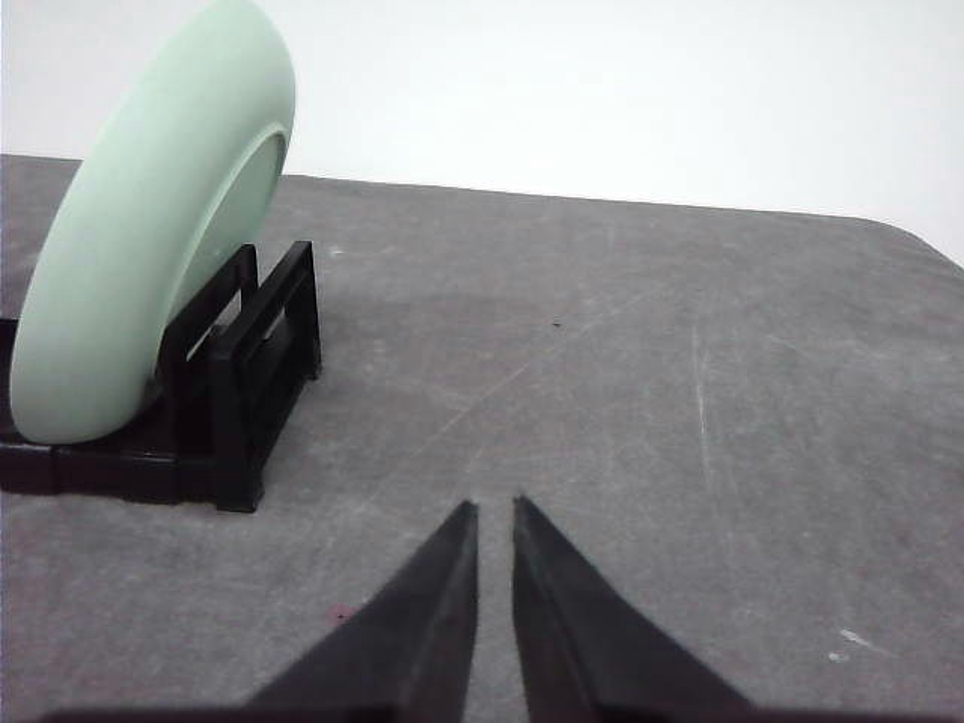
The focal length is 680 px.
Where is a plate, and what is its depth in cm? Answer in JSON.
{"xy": [172, 189], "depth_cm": 21.9}
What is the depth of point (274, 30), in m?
0.276
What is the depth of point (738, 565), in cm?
28.7
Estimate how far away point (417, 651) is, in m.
0.076
